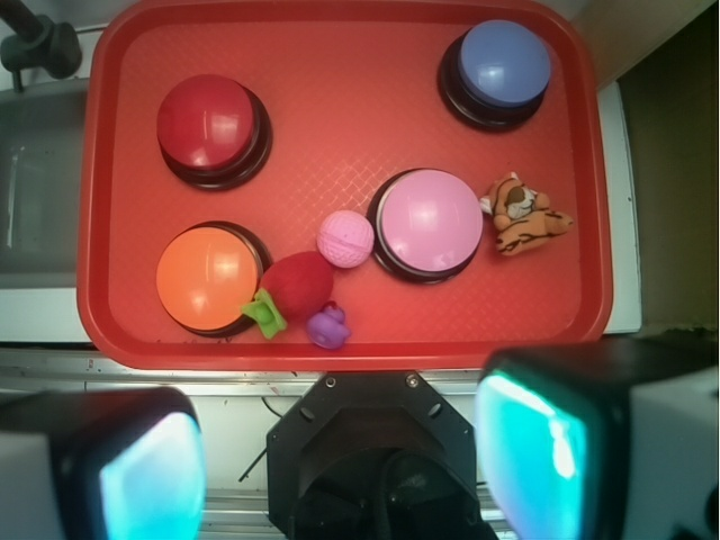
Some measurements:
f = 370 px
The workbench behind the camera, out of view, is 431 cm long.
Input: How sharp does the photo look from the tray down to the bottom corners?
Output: The tray and the things on it are fairly sharp, while the glowing parts in the bottom corners are blurry.
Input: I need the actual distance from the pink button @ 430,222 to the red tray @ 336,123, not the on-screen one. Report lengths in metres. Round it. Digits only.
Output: 0.11
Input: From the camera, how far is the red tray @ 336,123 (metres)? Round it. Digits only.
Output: 0.30
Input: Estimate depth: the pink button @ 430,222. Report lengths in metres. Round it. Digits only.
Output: 0.25
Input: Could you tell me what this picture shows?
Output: A robot gripper is positioned by a red tray holding four round, colourful push buttons and a few small toys, including a tiger figure and a pink ball.
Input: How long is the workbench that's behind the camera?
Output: 431 cm
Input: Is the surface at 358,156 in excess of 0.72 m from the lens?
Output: no
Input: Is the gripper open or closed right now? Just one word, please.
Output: Open
